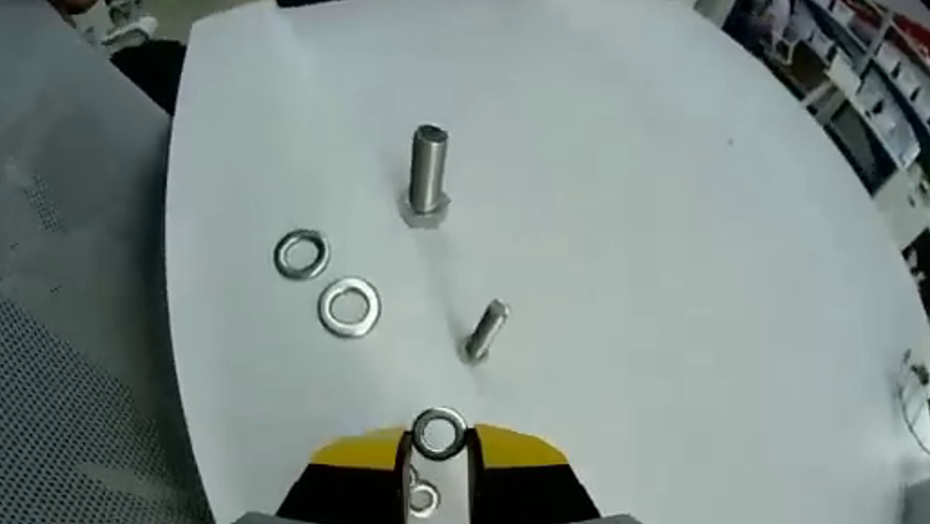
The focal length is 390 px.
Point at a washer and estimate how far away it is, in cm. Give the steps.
Position in the image: (345, 287)
Edges: (318, 308), (379, 308)
Span in pixels = 379 - 318 = 61 px
Physical span ~ 3.6 cm
Distance from the camera = focal length * physical span / span in pixels = 390 * 3.6 / 61 = 23.0 cm
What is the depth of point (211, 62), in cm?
35.5
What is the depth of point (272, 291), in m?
0.221
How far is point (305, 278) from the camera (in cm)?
22.6
